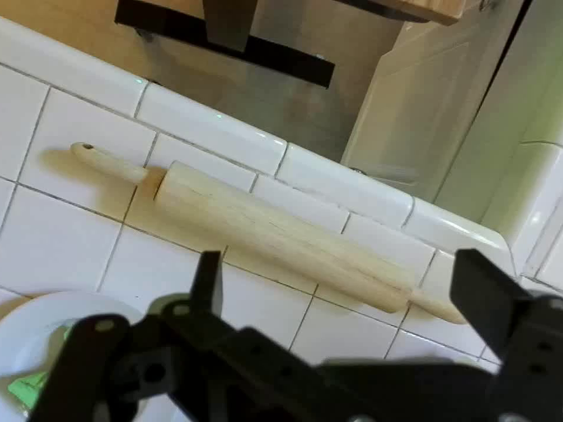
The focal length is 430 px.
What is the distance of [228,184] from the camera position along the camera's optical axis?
0.46 meters

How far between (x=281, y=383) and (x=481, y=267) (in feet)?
0.30

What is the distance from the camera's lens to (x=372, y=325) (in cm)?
50.6

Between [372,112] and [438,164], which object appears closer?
[438,164]

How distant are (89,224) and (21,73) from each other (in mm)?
163

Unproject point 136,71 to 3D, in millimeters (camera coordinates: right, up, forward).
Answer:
(-438, 424, 1283)

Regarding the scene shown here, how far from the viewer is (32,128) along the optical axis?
423 mm

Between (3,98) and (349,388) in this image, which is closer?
(349,388)

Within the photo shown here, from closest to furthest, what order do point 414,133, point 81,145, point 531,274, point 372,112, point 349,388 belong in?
point 349,388, point 81,145, point 531,274, point 414,133, point 372,112

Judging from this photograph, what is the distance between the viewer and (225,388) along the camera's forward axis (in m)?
0.09

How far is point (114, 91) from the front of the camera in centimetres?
42.9

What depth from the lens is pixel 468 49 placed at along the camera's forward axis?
0.83 meters

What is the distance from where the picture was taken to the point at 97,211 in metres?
0.44

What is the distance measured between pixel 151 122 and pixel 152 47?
967mm

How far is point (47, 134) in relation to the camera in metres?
0.43

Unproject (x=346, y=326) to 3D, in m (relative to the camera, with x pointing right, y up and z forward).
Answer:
(0.074, -0.134, 0.502)

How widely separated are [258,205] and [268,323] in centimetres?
14.9

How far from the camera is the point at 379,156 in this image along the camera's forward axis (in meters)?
1.03

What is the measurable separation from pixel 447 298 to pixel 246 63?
1030 mm

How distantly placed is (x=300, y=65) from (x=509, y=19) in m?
0.68

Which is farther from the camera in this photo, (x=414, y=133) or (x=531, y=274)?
(x=414, y=133)

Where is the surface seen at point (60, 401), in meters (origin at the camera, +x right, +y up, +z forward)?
(-0.043, -0.037, 0.082)

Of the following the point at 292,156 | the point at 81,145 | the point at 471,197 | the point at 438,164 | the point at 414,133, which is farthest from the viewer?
the point at 414,133
